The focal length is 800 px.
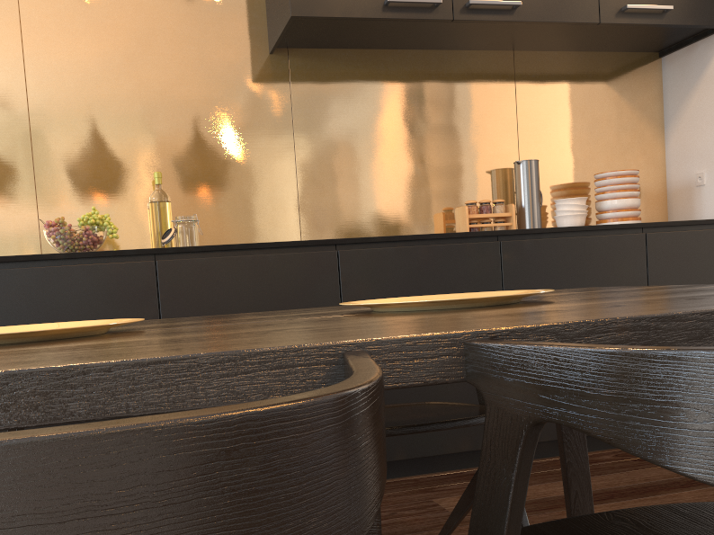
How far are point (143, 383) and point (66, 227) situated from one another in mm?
2232

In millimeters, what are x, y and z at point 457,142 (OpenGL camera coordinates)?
(460, 570, -3726)

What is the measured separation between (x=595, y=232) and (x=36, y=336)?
250cm

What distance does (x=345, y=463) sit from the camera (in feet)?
1.43

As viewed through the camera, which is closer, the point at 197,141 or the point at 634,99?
the point at 197,141

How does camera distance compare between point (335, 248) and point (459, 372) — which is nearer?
point (459, 372)

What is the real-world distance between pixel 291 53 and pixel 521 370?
10.1 ft

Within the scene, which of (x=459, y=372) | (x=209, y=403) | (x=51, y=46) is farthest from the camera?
(x=51, y=46)

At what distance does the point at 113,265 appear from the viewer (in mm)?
2609

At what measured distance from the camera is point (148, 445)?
36 centimetres

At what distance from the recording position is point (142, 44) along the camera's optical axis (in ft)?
11.0

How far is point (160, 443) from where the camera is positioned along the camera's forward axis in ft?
1.20

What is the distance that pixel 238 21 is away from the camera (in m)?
3.47

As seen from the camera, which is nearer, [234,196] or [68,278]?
[68,278]

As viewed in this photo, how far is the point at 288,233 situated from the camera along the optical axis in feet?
11.5

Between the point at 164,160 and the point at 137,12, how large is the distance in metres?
0.61

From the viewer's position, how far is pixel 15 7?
322 centimetres

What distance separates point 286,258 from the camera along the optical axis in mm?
2770

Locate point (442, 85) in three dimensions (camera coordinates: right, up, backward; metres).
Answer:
(0.39, 0.82, -3.72)

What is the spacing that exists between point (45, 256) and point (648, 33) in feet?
9.10

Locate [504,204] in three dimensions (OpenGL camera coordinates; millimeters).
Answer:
(693, 292, -3781)

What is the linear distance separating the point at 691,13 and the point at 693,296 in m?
2.85

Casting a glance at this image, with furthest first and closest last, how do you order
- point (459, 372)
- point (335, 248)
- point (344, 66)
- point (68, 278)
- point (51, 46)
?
point (344, 66)
point (51, 46)
point (335, 248)
point (68, 278)
point (459, 372)
